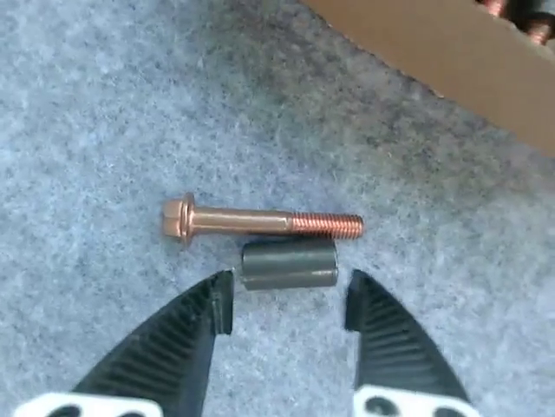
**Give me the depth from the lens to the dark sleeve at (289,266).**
The depth of the dark sleeve at (289,266) is 0.149 m.

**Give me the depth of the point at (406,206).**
The depth of the point at (406,206) is 0.161 m.

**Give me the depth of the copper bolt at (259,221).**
The depth of the copper bolt at (259,221) is 0.150 m.

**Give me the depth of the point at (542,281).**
The depth of the point at (542,281) is 0.158 m.

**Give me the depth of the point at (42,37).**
The depth of the point at (42,37) is 0.163 m.

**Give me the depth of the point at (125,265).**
The depth of the point at (125,265) is 0.166 m.

